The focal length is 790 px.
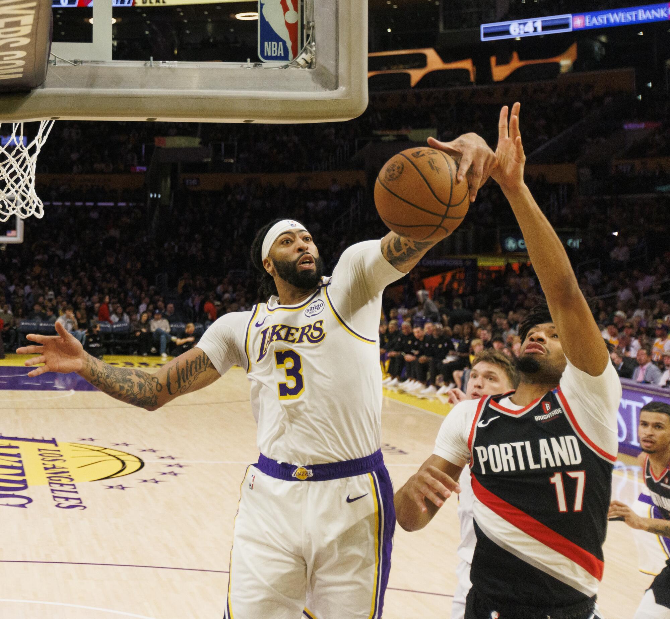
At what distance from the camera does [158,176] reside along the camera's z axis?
86.4 feet

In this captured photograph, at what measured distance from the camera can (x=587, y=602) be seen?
8.25 feet

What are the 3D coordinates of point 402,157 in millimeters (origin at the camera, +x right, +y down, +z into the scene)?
(216, -489, 2543)

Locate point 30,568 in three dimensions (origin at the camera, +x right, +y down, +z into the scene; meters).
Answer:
(-2.18, 1.85, 5.64)

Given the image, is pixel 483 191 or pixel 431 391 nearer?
pixel 431 391

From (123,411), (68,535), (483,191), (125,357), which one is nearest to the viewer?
(68,535)

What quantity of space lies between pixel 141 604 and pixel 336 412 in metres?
2.73

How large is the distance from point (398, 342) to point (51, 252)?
13845 mm

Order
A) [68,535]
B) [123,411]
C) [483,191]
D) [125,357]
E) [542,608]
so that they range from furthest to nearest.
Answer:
[483,191] > [125,357] > [123,411] > [68,535] > [542,608]

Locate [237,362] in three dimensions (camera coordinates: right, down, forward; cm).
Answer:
(-45, 24, 366)

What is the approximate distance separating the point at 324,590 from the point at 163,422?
8.83m

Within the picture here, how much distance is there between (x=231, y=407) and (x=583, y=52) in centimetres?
1745

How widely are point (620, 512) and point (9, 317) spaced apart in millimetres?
18702

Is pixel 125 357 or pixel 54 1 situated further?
pixel 125 357

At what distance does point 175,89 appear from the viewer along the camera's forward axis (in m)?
2.83

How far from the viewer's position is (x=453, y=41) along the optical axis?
2319cm

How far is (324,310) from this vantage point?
10.7 feet

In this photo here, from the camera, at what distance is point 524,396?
2.75m

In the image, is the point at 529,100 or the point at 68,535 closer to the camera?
the point at 68,535

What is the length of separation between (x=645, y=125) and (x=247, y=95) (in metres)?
22.7

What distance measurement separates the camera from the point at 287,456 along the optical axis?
3.18 m

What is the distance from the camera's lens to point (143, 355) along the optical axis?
19719 millimetres

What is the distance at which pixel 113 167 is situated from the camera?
2648 cm
